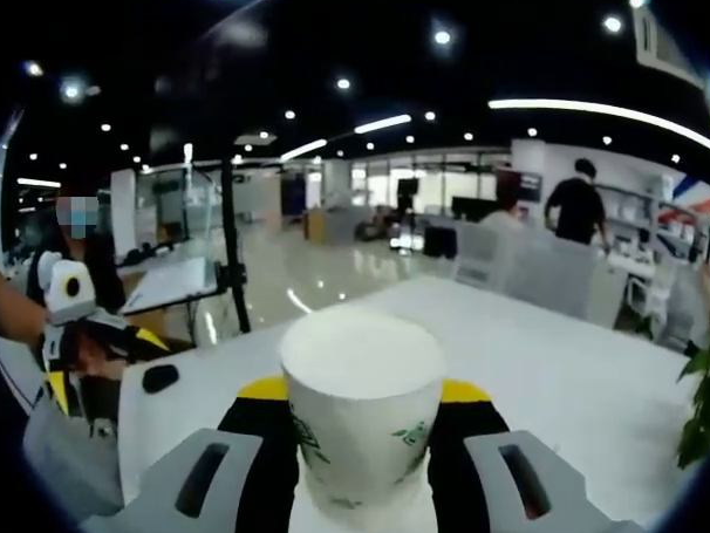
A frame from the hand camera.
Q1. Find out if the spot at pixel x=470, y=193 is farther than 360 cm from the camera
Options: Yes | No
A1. Yes

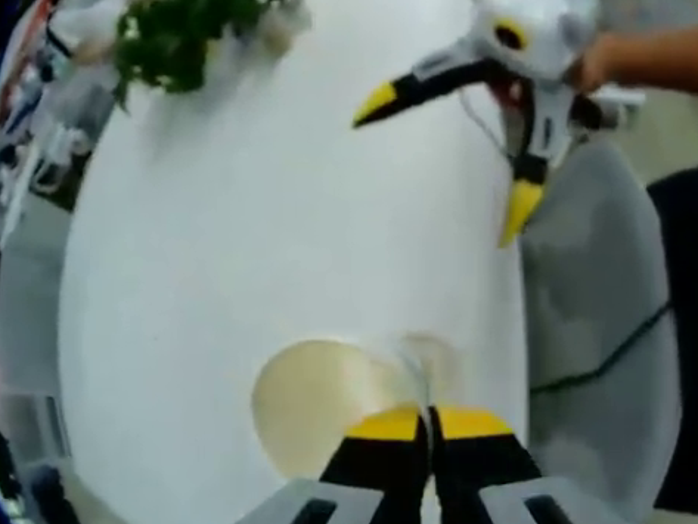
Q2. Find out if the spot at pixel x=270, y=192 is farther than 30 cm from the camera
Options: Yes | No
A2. Yes

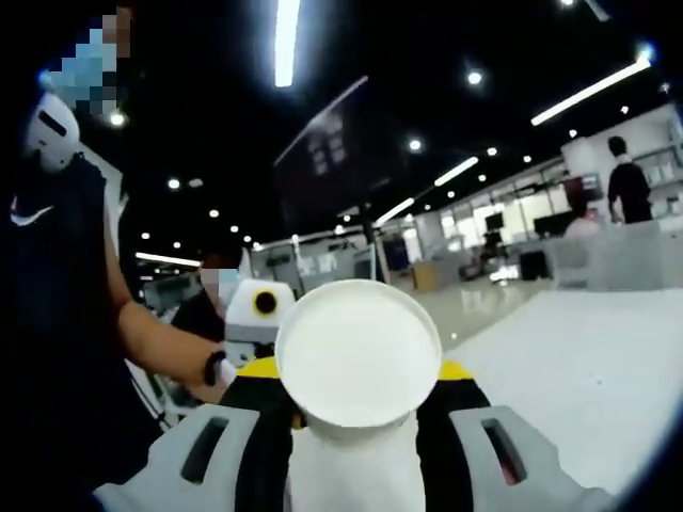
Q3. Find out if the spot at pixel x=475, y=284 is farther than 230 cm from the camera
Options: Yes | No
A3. Yes

